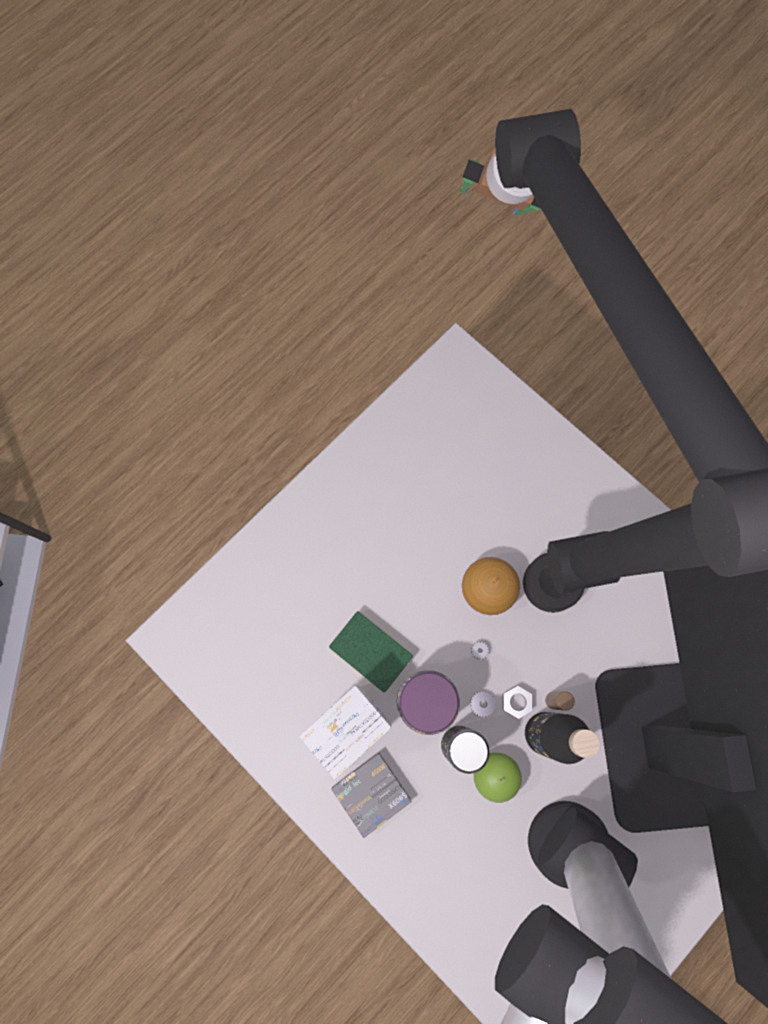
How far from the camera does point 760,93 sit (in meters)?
2.048

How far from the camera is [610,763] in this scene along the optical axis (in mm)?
1062

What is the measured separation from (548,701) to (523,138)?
2.339 feet

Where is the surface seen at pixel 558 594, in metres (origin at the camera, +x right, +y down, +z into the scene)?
(0.241, 0.114, 1.056)

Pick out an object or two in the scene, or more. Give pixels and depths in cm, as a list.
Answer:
- gear (488, 707): 108.1 cm
- can (465, 749): 94.9 cm

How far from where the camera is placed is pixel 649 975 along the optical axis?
56.9 cm

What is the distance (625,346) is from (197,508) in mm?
1354

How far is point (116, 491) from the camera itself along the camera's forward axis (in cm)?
180.9

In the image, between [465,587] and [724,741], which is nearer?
[724,741]

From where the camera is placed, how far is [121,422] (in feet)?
6.065

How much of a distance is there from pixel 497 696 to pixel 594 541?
1.195 ft

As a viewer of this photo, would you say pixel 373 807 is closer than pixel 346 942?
Yes

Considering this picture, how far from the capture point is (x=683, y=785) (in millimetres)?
1054

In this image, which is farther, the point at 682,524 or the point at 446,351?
the point at 446,351

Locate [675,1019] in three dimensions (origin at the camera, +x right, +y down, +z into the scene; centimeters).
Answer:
(21.0, 36.6, 55.1)

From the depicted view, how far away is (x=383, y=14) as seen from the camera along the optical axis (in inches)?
83.48

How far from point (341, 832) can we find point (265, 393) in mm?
1114

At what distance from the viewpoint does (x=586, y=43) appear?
209.1 centimetres
